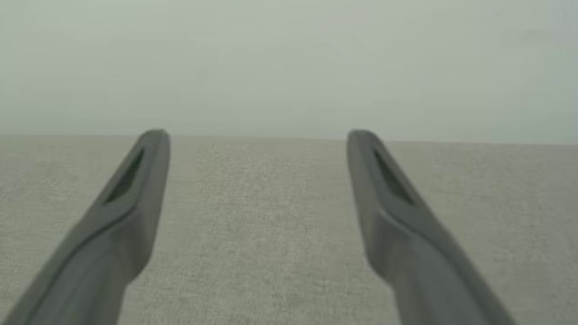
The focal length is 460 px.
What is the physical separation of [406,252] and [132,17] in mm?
630

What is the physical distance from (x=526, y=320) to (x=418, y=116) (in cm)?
39.2

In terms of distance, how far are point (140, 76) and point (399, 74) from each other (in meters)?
0.376

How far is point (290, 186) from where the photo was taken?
39.0cm

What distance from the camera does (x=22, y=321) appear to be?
6.3 centimetres

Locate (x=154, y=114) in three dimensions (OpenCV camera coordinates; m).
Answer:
(-0.211, -0.075, 0.688)

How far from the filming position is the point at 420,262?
76 mm

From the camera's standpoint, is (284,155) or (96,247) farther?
(284,155)

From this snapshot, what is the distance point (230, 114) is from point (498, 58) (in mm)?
365

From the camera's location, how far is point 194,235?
1.105 ft

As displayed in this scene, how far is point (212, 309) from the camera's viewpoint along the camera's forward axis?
10.85 inches

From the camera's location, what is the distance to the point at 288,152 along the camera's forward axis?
45.7cm

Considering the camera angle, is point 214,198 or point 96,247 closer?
point 96,247

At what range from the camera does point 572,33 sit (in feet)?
1.770

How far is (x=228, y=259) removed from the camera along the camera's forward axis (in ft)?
1.023

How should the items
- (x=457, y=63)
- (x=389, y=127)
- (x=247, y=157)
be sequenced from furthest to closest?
(x=389, y=127) → (x=457, y=63) → (x=247, y=157)

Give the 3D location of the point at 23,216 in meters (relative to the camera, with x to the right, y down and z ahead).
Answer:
(-0.225, 0.047, 0.369)

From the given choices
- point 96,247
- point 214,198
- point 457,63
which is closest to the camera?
point 96,247

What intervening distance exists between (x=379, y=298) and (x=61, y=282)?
0.236m

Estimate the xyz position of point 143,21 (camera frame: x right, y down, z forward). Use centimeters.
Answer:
(-20.9, -20.3, 61.6)

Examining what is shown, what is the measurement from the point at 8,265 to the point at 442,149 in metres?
0.386

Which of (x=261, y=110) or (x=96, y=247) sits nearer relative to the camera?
(x=96, y=247)

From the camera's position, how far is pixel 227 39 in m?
0.609
